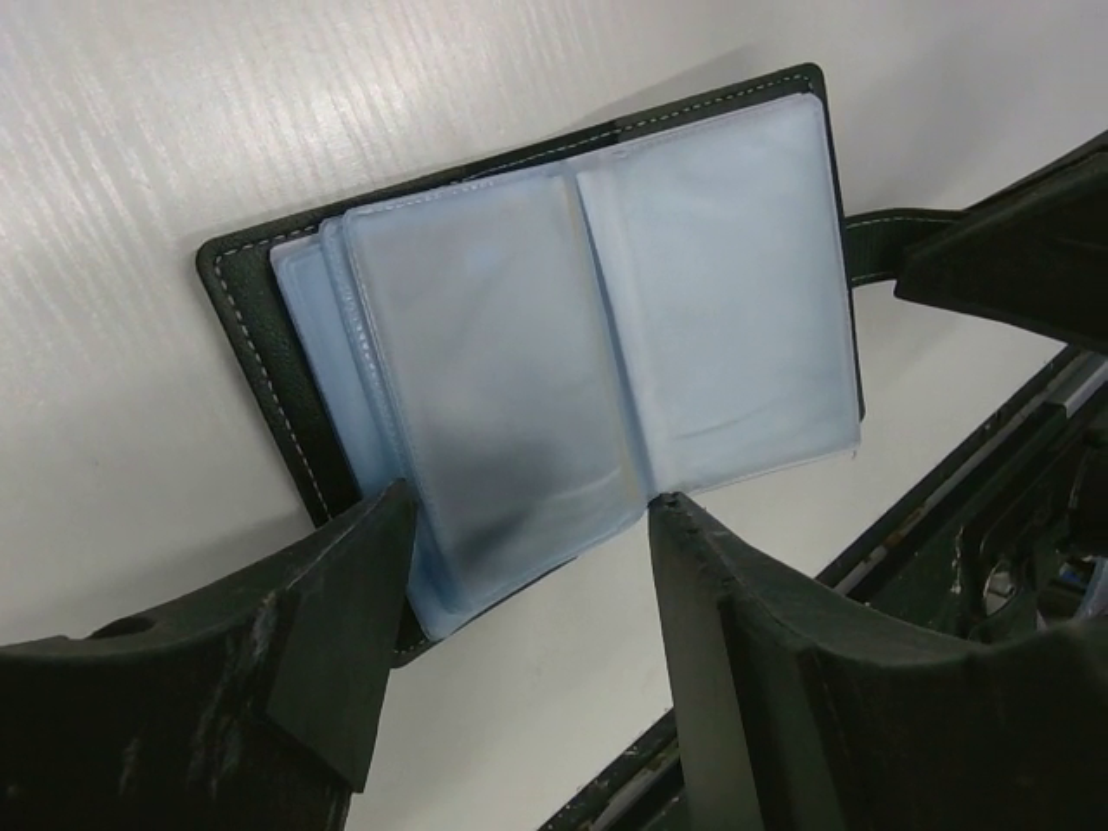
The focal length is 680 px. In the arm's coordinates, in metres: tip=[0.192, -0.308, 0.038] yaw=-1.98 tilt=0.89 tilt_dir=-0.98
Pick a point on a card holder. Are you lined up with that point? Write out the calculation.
Card holder: at (586, 321)
Spot straight below the gripper: (500, 496)
Gap right in the image ≈ 0.024 m
Gap up in the image ≈ 0.041 m
Image right, in the arm's axes = (cos(yaw), sin(yaw)) = (cos(-1.98), sin(-1.98)) = (-0.398, -0.917)
Image up, in the arm's axes = (-sin(yaw), cos(yaw)) = (0.917, -0.398)
Move = gap right × image right + gap up × image up = 0.024 × (-0.398, -0.917) + 0.041 × (0.917, -0.398) = (0.028, -0.038) m
Target = tip + move = (0.192, -0.308) + (0.028, -0.038) = (0.220, -0.346) m
Length of the move = √(0.028² + (-0.038)²) = 0.047 m
Lined up (within 0.02 m)? 0.047 ≥ 0.02, so no
